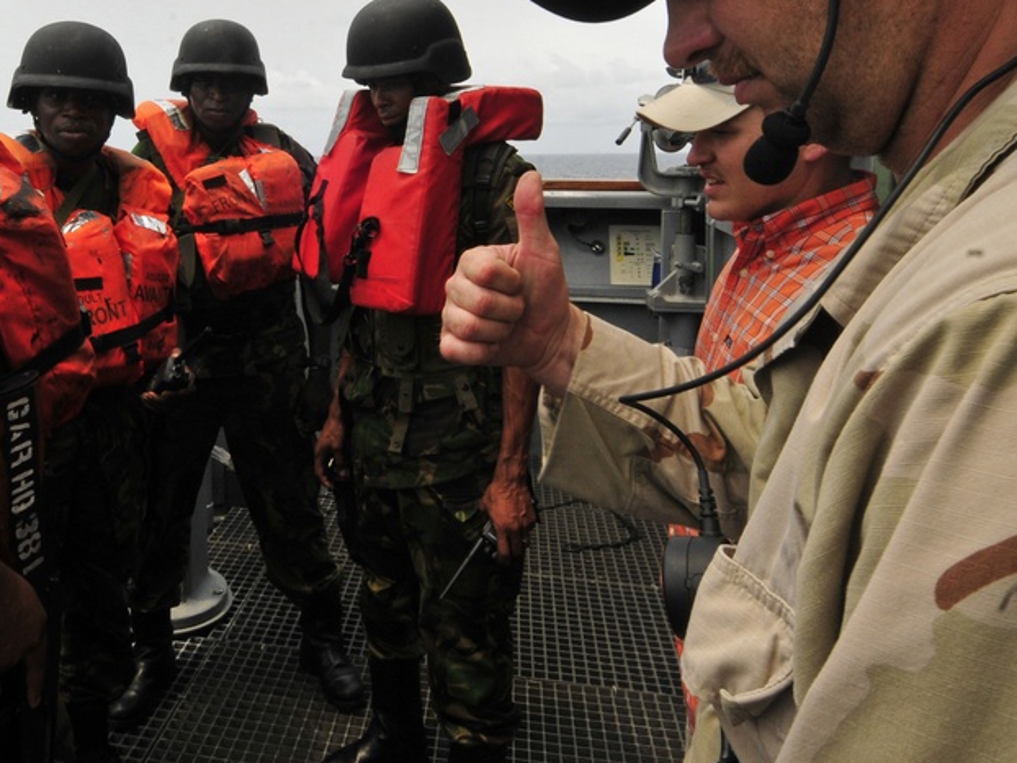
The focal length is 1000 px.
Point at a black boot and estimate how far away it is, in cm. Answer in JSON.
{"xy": [147, 670], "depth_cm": 199.6}
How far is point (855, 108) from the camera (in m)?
0.709
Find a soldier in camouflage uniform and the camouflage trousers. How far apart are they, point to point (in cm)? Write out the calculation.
Soldier in camouflage uniform: pixel (236, 397), depth ≈ 217.8 cm
Camouflage trousers: pixel (95, 546), depth ≈ 184.3 cm
Offset in the image plane ≈ 30.3 cm
Depth offset = 217.8 - 184.3 = 33.5 cm
Total distance = √(offset in the image plane² + depth offset²) = √(30.3² + 33.5²) = 45.2 cm
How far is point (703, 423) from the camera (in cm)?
102.3
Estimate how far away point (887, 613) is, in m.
0.527
